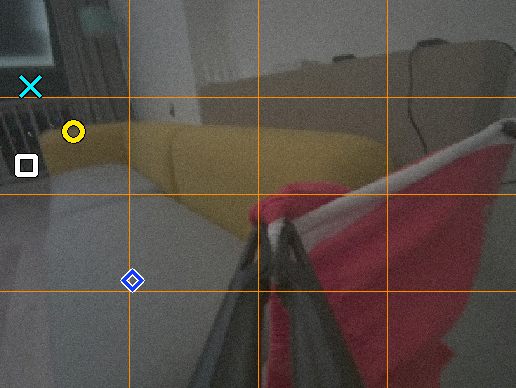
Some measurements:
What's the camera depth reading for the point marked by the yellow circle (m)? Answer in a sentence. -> The distance between the camera and the point marked by the yellow circle comes out to 2.36 meters.
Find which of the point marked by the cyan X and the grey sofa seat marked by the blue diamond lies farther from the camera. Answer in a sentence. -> Ranking the point marked by the cyan X and the grey sofa seat marked by the blue diamond by depth, the farther comes out as the point marked by the cyan X.
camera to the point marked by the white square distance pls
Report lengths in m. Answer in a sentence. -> The point marked by the white square has a depth from the camera of 3.08 meters.
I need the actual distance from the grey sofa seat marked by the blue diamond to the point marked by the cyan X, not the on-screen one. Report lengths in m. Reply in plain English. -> Straight-line distance, the grey sofa seat marked by the blue diamond to the point marked by the cyan X: 3.50 meters.
